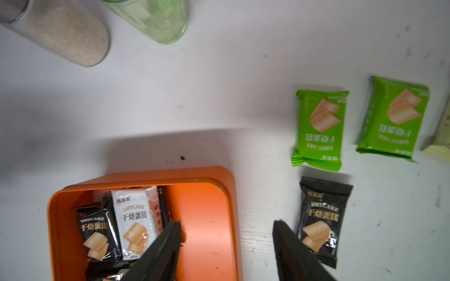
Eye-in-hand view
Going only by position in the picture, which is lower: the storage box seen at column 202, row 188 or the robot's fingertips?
The robot's fingertips are lower in the picture.
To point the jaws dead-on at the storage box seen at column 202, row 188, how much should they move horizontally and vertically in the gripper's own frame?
To center the storage box seen at column 202, row 188 on the tool axis, the gripper moves 2.9 cm left and 4.9 cm down.
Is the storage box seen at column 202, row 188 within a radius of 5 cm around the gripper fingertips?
no
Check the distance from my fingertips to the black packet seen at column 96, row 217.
Distance is 16.7 cm.
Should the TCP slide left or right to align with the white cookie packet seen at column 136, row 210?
Left, judging by the image.
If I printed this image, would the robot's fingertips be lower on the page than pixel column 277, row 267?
No.
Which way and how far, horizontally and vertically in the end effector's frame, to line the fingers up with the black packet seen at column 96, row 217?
The alignment correction needed for the black packet seen at column 96, row 217 in the gripper's own frame is 14.5 cm left and 6.3 cm down.
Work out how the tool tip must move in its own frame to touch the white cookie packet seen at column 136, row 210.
Go 9.7 cm left, 5.2 cm down and 5.7 cm forward.
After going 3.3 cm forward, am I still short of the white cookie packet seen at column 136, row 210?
yes
